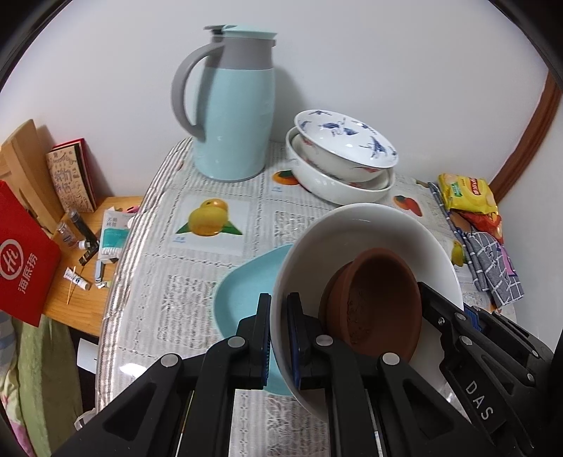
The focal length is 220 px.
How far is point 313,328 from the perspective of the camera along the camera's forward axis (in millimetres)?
87

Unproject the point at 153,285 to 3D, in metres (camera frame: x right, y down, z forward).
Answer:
(-0.146, 0.048, 0.220)

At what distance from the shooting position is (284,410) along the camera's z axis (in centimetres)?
17.6

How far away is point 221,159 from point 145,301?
223mm

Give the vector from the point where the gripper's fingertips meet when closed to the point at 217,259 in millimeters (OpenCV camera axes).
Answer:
(-72, -17, 124)

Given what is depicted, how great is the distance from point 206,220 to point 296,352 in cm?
24.2

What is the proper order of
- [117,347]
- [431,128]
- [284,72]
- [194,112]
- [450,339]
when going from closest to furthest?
[450,339] → [117,347] → [194,112] → [284,72] → [431,128]

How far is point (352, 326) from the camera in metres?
0.117

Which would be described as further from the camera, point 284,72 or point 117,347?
point 284,72

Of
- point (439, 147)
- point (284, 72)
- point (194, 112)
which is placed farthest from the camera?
point (439, 147)

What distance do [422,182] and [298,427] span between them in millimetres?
605

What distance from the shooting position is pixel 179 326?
0.204 metres

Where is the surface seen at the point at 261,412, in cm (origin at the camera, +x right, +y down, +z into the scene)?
(-1.6, 17.0, 17.2)

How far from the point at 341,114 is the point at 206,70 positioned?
26.5 centimetres

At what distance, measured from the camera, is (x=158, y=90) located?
11.55 inches

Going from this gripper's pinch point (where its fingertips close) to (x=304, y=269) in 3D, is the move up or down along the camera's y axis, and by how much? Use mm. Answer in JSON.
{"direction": "up", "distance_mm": 22}

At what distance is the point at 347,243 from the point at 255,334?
0.249ft

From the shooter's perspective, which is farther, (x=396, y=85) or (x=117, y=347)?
(x=396, y=85)

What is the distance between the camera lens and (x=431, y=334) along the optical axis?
111 millimetres

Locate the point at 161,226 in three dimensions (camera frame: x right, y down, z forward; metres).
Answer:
(-0.158, -0.025, 0.265)

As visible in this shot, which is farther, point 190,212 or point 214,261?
point 190,212

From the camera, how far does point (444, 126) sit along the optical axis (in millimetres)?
352

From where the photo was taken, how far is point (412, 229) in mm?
118

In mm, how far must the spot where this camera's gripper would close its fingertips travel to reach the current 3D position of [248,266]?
98

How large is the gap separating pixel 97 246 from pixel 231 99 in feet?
1.482

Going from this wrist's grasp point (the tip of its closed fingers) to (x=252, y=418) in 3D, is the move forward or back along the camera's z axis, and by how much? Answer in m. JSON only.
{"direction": "forward", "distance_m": 0.036}

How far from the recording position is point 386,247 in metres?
0.133
